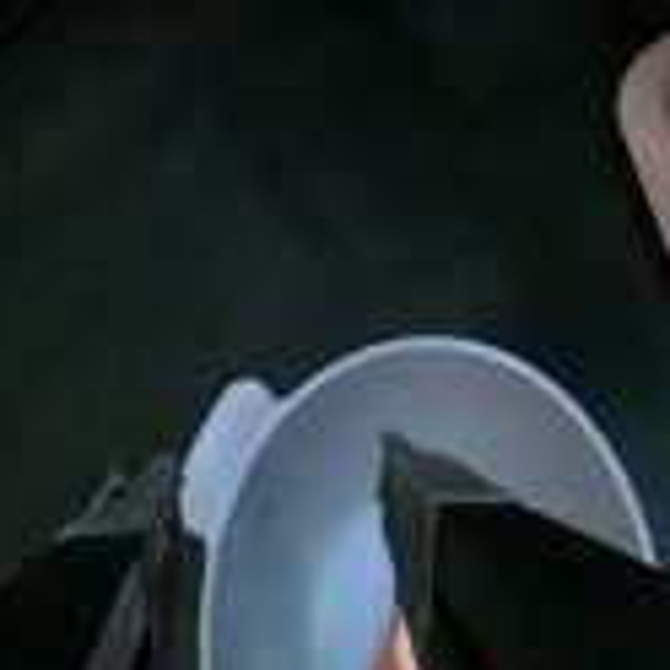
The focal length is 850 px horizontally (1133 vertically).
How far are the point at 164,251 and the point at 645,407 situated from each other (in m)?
0.190

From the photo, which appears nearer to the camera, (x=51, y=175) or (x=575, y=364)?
(x=575, y=364)

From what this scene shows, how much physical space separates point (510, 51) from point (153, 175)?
153mm

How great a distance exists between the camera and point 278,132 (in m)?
0.358

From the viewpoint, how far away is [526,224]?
31.1 centimetres

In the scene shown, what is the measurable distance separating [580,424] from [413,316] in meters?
0.088

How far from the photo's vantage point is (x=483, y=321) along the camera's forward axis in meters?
0.302

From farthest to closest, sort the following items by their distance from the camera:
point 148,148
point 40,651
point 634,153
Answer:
point 148,148 → point 634,153 → point 40,651

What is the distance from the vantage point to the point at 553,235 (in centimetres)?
30.7

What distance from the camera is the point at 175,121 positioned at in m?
0.377

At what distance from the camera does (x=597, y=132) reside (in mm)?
316

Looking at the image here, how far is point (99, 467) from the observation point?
328 millimetres

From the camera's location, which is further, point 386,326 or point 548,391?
point 386,326

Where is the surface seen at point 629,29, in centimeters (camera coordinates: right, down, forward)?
(10.7, -8.4, 32.7)

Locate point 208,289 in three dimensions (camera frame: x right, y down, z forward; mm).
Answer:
(-52, -14, 341)

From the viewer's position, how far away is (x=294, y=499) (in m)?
0.266

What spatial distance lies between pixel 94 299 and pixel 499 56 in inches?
7.10

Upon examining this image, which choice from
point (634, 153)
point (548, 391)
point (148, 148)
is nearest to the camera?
point (548, 391)

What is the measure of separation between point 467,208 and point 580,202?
3.9 cm

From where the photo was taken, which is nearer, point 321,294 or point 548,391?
point 548,391

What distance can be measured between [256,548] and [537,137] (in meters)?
0.156

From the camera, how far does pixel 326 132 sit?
351 millimetres

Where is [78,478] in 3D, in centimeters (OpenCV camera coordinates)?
(-10.3, 4.3, 32.9)
